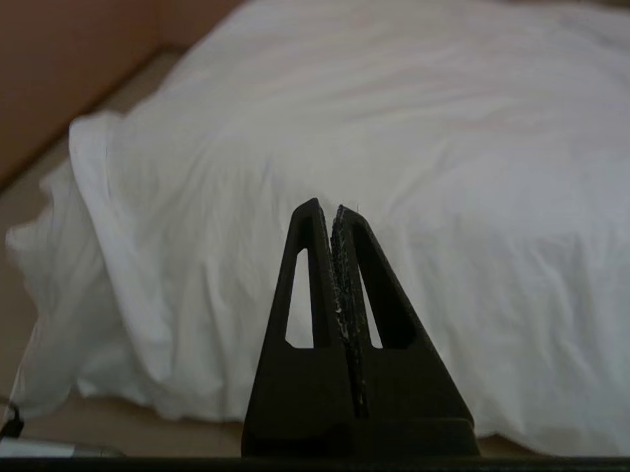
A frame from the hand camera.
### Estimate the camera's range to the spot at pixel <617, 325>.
Roughly 58.6 cm.

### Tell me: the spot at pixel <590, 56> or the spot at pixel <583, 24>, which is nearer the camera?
The spot at pixel <590, 56>.

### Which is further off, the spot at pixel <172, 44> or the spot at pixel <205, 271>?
The spot at pixel <172, 44>.

